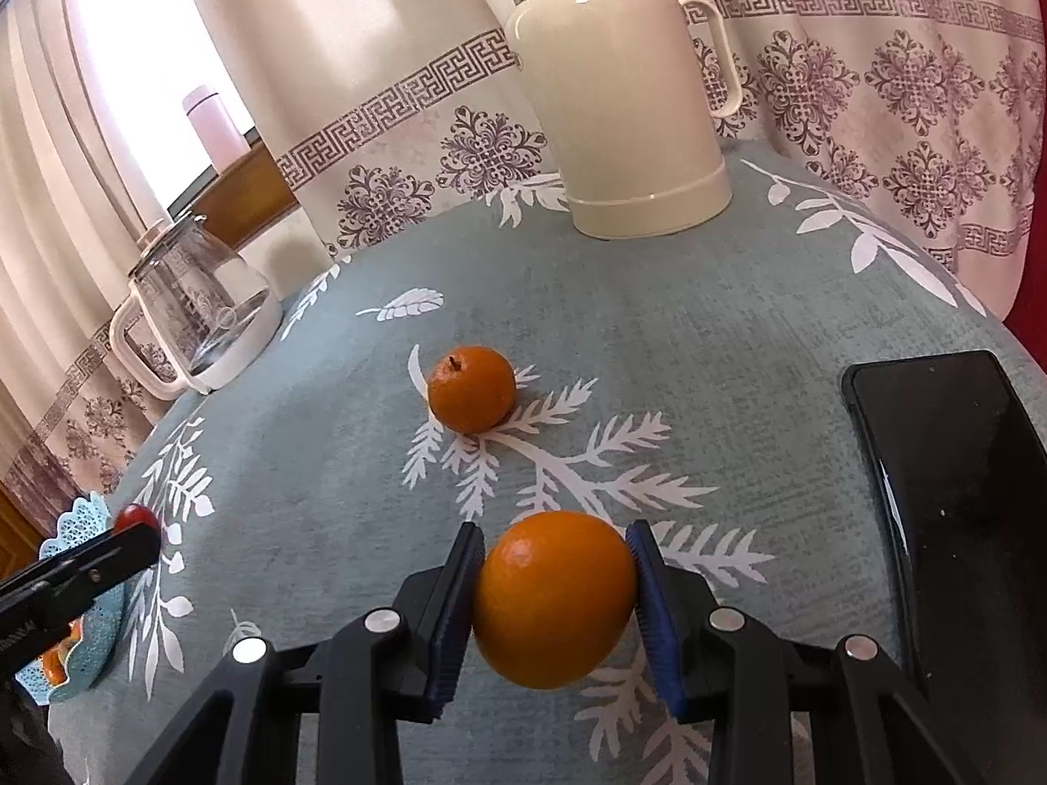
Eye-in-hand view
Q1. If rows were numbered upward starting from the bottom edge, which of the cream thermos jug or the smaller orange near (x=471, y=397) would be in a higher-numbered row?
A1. the cream thermos jug

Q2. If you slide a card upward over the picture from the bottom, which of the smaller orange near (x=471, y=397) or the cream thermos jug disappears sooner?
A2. the smaller orange

